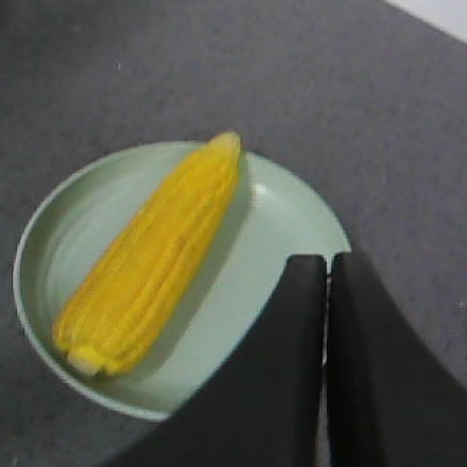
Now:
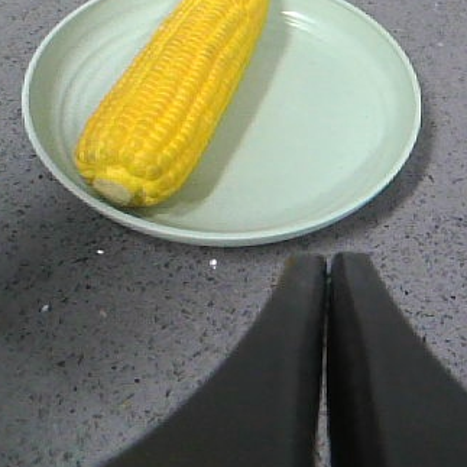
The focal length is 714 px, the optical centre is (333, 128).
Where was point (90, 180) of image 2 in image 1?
[64, 353]
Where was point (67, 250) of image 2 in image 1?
[36, 409]
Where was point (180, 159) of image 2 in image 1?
[142, 341]
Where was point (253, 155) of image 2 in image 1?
[206, 325]
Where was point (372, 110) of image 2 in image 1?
hidden
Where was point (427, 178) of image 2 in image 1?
hidden
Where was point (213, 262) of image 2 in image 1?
hidden
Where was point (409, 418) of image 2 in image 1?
on the gripper
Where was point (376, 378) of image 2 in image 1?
on the gripper
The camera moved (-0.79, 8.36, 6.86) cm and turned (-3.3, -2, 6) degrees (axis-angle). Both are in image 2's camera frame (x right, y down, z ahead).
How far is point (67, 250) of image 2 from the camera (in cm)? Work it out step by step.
In image 1: (36, 409)
Lens distortion: small
Without the rotation = (36, 409) rotated by (3.3, 2, -6) degrees = (98, 386)
Shift in y = 386 − 250 = 136 px
Pixels from centre = 386 − 128 = 258 px
Depth = (focal length × move down − pixels from centre × move ahead) ÷ shift = (714 × 8.36 − 258 × 6.86) ÷ 136 = (5969.04 − 1769.88) ÷ 136 = 4199.16 ÷ 136 = 30.9 cm
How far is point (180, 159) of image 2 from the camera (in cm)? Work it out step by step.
In image 1: (142, 341)
Lens distortion: small
Without the rotation = (142, 341) rotated by (3.3, 2, -6) degrees = (192, 312)
Shift in y = 312 − 159 = 153 px
Pixels from centre = 312 − 128 = 184 px
Depth = (focal length × move down − pixels from centre × move ahead) ÷ shift = (714 × 8.36 − 184 × 6.86) ÷ 153 = (5969.04 − 1262.24) ÷ 153 = 4706.8 ÷ 153 = 30.8 cm
